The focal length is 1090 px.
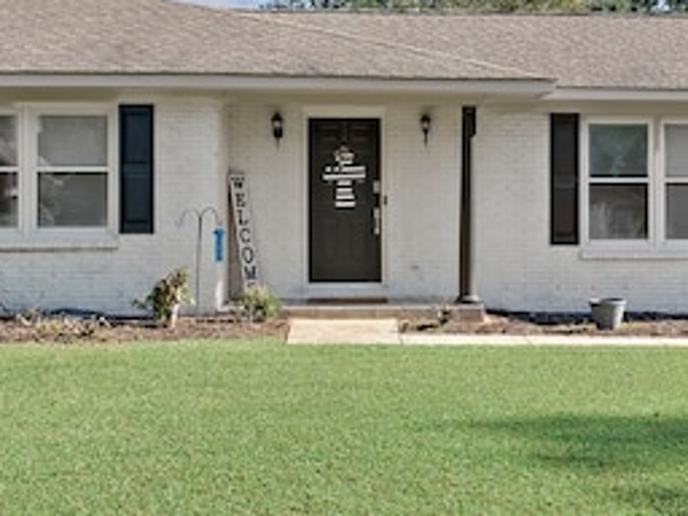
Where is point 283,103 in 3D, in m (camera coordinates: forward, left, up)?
(13.57, 0.73, 1.93)

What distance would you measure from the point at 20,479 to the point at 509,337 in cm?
661

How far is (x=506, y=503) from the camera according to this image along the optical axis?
5.38 metres

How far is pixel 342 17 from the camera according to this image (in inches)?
697

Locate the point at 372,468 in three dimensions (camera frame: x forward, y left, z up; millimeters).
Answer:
(6020, -164, -1139)

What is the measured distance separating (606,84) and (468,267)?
9.19 feet

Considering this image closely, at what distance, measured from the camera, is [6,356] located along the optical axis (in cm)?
1001

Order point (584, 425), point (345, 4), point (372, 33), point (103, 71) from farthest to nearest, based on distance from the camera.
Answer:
point (345, 4) → point (372, 33) → point (103, 71) → point (584, 425)

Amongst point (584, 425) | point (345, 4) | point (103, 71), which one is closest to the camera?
point (584, 425)

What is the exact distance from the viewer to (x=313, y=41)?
538 inches

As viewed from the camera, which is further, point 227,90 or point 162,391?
point 227,90

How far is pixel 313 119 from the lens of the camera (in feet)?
45.3

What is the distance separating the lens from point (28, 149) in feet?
43.0

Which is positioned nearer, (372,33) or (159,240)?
(159,240)

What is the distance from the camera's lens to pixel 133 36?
13707 mm

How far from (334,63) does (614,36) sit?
521 centimetres

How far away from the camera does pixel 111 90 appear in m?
12.6

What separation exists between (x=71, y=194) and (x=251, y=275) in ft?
7.63

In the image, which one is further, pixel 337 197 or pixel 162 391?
pixel 337 197

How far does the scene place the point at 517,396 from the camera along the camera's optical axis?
8.13 m

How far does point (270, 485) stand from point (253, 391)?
2540 mm

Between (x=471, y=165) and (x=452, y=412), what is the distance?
6102 millimetres

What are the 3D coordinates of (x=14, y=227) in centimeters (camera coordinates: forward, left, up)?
(1319, 383, 38)
